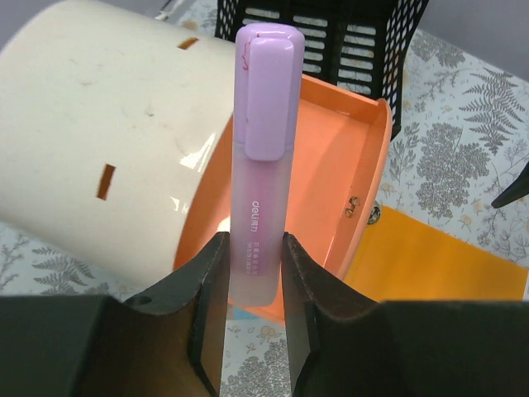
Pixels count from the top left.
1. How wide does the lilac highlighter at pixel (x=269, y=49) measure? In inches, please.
Somewhere near 0.9 in.
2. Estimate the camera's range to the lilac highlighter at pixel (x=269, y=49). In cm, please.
Estimated at 10.8 cm.
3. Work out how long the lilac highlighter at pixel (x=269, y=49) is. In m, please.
Around 0.121 m long.
